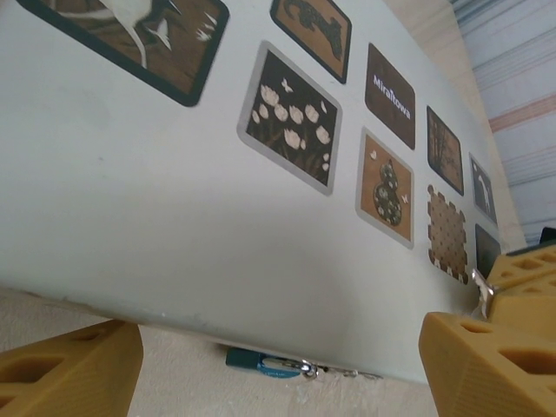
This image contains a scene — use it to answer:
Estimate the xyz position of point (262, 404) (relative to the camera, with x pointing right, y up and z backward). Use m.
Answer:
(-0.006, -0.100, -0.169)

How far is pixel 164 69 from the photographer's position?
7.8 centimetres

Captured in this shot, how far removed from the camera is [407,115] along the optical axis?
0.16 meters

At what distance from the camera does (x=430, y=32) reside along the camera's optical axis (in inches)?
19.54

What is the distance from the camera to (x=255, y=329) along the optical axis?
0.08 meters

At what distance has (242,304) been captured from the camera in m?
0.08

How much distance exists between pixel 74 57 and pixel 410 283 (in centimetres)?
12.4

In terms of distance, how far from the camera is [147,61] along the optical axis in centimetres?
7.6

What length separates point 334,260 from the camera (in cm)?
10.2

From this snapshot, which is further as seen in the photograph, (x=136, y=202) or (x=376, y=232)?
(x=376, y=232)

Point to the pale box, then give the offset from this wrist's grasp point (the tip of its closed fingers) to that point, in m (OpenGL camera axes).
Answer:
(130, 217), offset (-0.029, 0.032, 0.028)

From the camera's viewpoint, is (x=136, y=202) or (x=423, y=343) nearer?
(x=136, y=202)

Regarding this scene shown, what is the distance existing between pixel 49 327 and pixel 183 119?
9.6 centimetres

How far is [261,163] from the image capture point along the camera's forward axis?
0.09 meters

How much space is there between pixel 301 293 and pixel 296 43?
81mm

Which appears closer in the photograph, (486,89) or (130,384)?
(130,384)

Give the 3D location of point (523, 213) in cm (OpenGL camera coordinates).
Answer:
(45.6, -1.3, -61.3)

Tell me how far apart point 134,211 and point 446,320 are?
0.254 feet

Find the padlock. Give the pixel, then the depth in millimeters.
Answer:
[261,362], 153 millimeters
